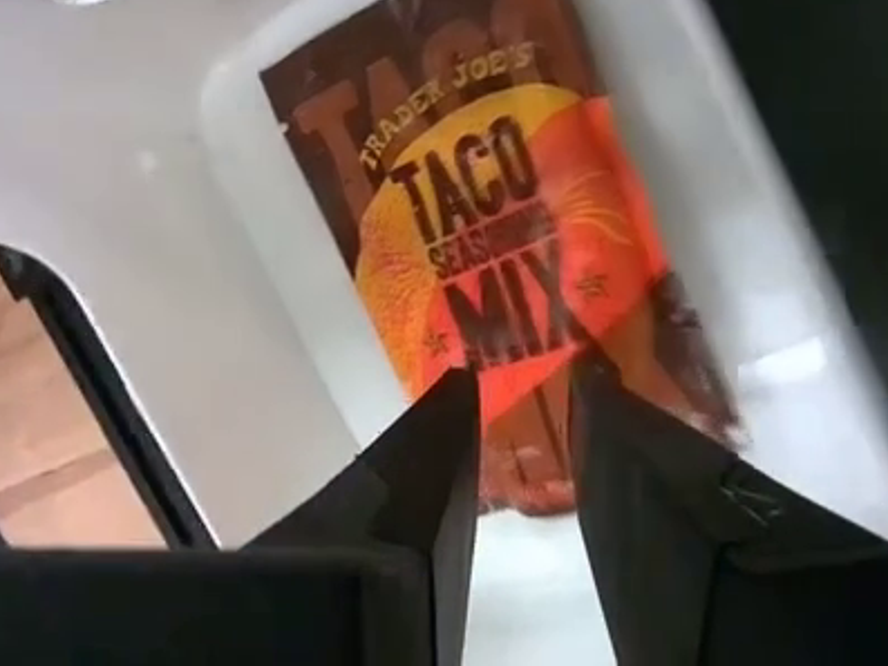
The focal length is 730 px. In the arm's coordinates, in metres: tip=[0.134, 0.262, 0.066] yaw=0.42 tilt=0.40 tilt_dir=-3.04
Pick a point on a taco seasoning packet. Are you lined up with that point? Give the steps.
Taco seasoning packet: pixel (508, 264)
Where the gripper would land: (604, 298)
Offset right in the image ≈ -0.023 m
Offset up in the image ≈ 0.006 m
Image right, in the arm's axes = (cos(yaw), sin(yaw)) = (cos(0.42), sin(0.42)) = (0.913, 0.408)
Image up, in the arm's axes = (-sin(yaw), cos(yaw)) = (-0.408, 0.913)
Move = offset right × image right + offset up × image up = -0.023 × (0.913, 0.408) + 0.006 × (-0.408, 0.913) = (-0.023, -0.004) m
New position = tip + move = (0.134, 0.262) + (-0.023, -0.004) = (0.111, 0.258) m
Length of the move = √((-0.023)² + (-0.004)²) = 0.023 m
Lined up (within 0.02 m)? 0.023 ≥ 0.02, so no
